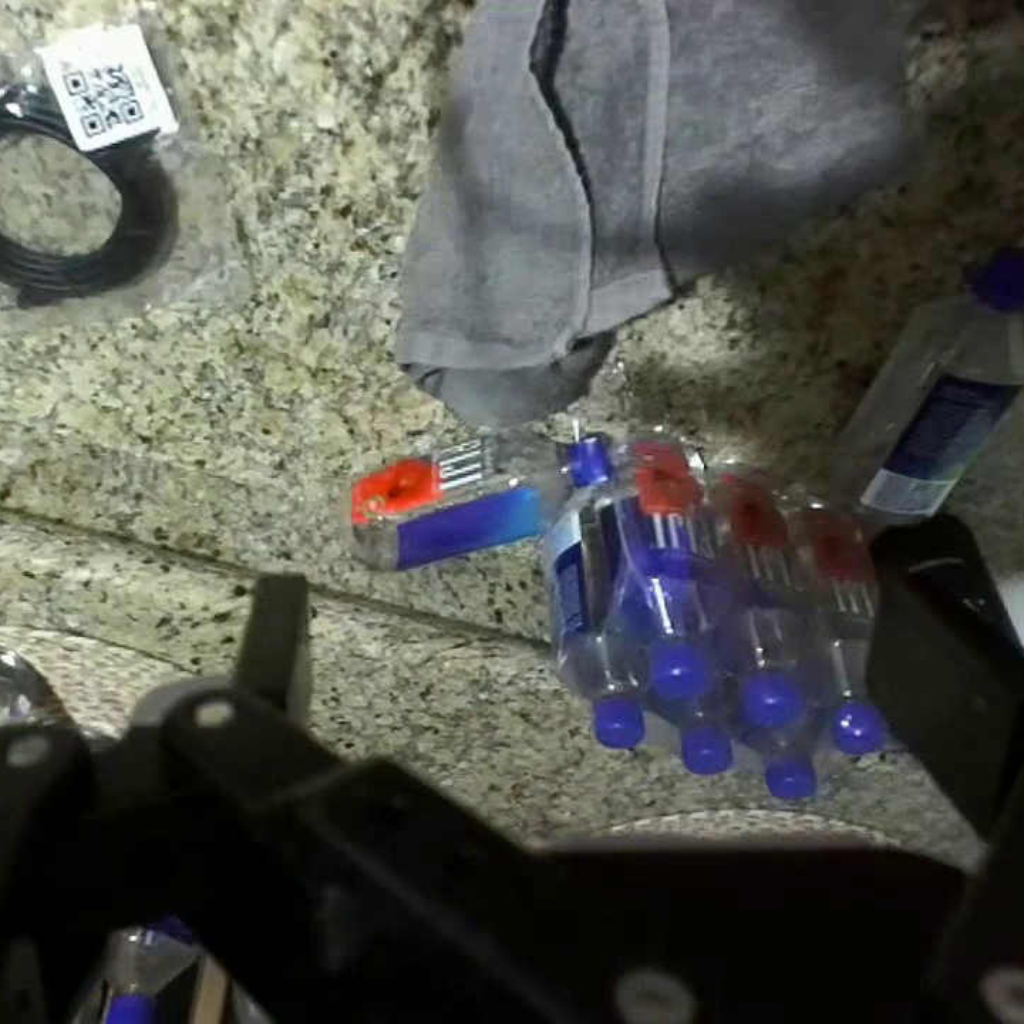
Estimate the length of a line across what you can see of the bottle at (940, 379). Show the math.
Physical span ~ 7.2 cm
Endpoints: (892, 350), (1002, 417)
Apparent span = sqrt((1002 - 892)**2 + (417 - 350)**2) = 129 px
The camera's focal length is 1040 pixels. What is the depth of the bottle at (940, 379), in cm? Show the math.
Depth = focal length * physical span / apparent span = 1040 * 7.2 / 129 = 58.0 cm
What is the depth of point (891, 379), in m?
0.630
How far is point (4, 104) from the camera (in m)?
0.517
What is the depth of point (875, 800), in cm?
86.2
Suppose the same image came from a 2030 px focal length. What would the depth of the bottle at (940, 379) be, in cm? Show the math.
Depth = focal length * physical span / apparent span = 2030 * 7.2 / 129 = 113.3 cm
